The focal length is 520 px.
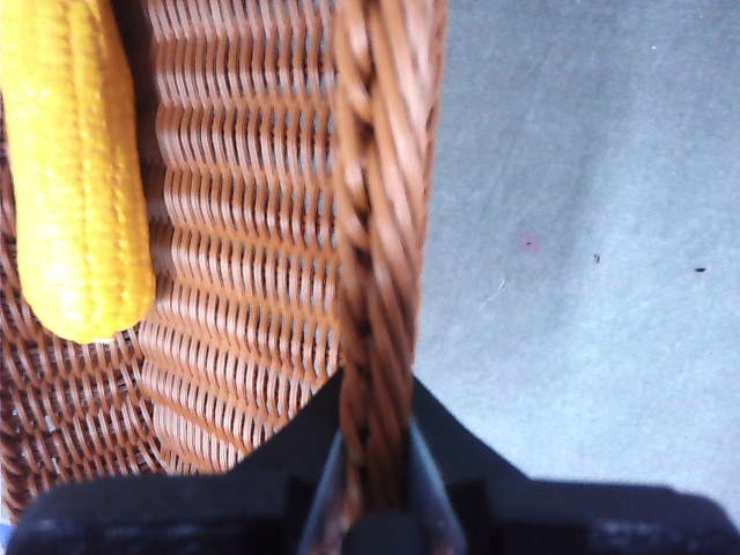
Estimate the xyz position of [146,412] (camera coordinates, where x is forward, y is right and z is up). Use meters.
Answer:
(0.234, -0.104, -0.061)

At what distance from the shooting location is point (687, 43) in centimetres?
27.5

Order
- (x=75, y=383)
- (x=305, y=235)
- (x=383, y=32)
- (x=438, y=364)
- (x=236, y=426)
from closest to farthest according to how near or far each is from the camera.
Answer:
(x=383, y=32), (x=305, y=235), (x=236, y=426), (x=75, y=383), (x=438, y=364)

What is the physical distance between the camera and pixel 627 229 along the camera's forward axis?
0.960 feet

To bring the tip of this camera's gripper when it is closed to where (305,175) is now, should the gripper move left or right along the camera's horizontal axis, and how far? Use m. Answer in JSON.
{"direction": "left", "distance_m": 0.023}

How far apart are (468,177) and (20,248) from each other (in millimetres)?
217

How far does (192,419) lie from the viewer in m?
0.213

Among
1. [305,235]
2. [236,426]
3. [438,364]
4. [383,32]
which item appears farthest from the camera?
[438,364]

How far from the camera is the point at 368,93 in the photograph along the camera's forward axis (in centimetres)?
8.7

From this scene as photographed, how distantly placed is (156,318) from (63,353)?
45 millimetres

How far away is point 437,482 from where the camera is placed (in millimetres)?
75

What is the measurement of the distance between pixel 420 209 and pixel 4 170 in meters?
0.198

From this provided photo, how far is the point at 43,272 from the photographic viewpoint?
18.4 centimetres

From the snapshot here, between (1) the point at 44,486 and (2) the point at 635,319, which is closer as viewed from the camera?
(1) the point at 44,486

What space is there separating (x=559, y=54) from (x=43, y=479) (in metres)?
0.319

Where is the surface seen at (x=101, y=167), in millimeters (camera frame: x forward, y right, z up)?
(184, -98, 38)

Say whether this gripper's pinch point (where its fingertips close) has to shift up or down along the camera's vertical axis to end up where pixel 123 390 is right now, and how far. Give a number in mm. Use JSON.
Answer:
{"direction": "down", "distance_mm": 25}

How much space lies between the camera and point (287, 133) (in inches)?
6.49

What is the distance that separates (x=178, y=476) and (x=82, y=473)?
20.4cm

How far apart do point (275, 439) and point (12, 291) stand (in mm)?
178

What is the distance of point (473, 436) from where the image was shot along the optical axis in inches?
3.69

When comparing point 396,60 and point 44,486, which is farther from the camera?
point 44,486

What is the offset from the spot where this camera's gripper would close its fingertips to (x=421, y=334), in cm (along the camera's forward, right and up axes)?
(18.4, 2.6, -1.0)

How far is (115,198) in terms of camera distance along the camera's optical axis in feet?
0.617

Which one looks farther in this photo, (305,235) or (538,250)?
(538,250)

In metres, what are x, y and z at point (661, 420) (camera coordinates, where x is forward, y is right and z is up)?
(0.305, 0.165, -0.084)

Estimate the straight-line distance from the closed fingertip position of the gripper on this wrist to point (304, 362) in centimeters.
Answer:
5.0
